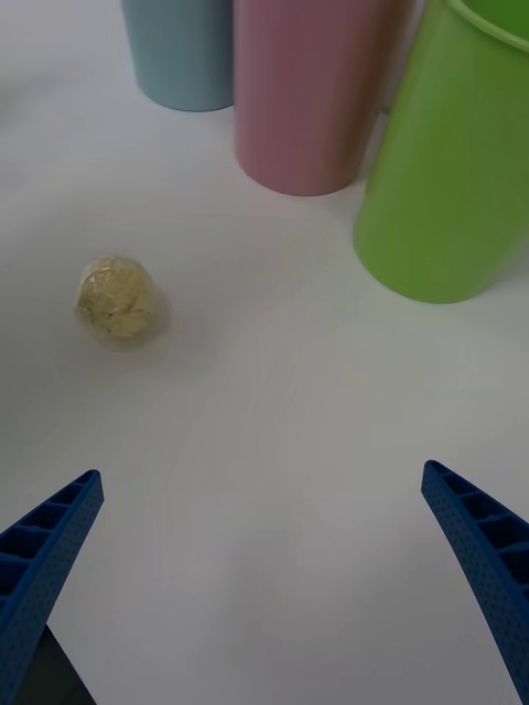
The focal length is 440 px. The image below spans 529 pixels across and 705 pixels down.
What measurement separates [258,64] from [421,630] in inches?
18.25

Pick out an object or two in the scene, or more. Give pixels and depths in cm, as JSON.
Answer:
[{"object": "trash", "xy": [119, 300], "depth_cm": 32.9}]

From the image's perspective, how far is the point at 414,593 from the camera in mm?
298

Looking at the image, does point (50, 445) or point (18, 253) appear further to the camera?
point (18, 253)

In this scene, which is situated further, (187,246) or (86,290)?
(187,246)

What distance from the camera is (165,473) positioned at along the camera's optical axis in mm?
323

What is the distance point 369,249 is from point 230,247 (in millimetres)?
134

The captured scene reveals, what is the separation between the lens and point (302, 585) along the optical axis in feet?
0.968

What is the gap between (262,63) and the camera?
0.372m

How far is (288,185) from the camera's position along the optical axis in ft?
1.508

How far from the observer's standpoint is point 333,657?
277mm

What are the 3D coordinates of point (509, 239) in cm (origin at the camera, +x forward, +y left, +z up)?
(34.0, -19.8, 9.2)

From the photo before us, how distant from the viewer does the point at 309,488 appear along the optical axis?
32.5 cm

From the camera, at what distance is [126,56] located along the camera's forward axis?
0.562m

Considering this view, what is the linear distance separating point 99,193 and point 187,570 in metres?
0.370

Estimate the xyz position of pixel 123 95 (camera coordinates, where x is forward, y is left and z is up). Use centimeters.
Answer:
(52.6, 16.7, 32.0)

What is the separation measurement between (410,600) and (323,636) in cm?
6.5

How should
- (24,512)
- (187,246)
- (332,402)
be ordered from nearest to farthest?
(24,512), (332,402), (187,246)
